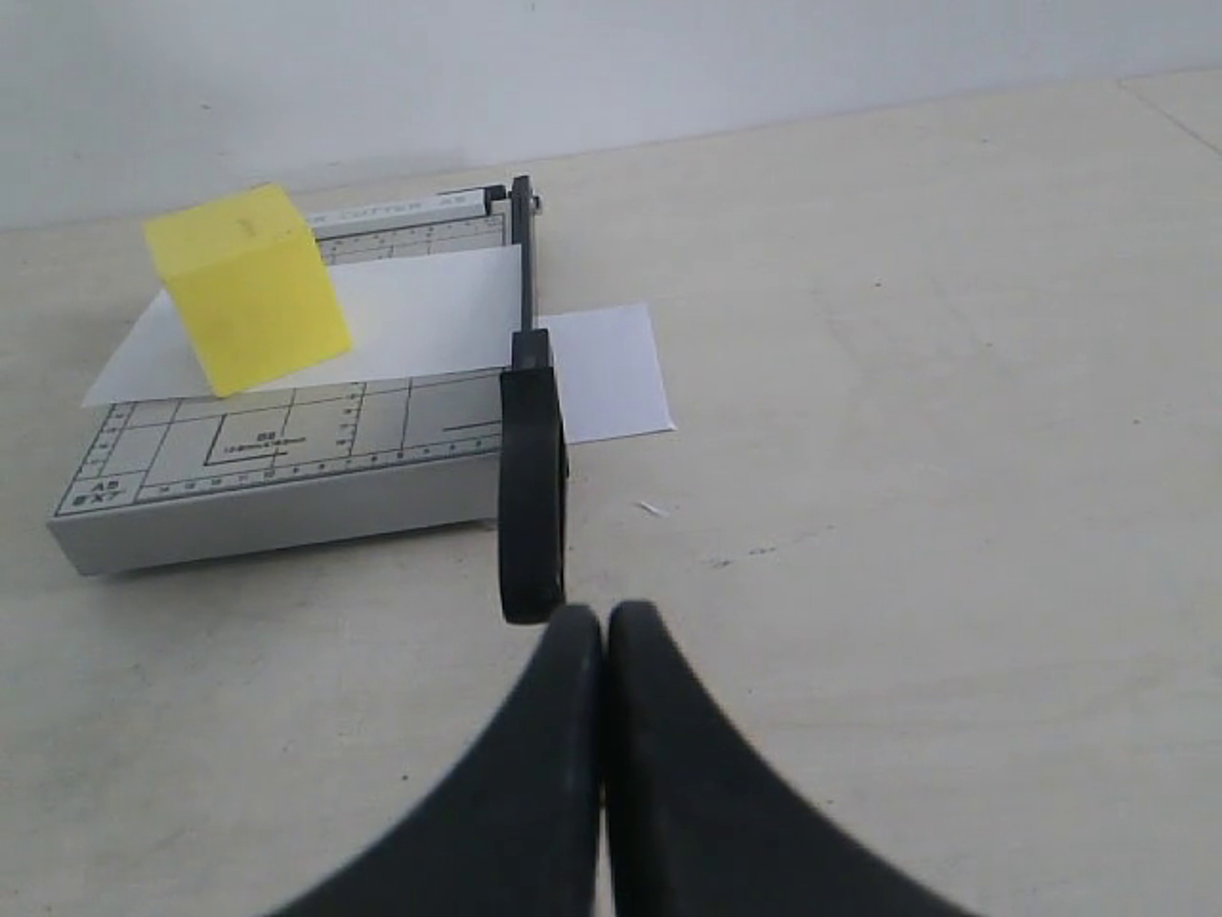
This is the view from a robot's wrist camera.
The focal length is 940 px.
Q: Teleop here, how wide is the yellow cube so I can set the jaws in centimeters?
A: About 5.9 centimeters.
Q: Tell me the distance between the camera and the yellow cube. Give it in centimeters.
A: About 38.1 centimeters.
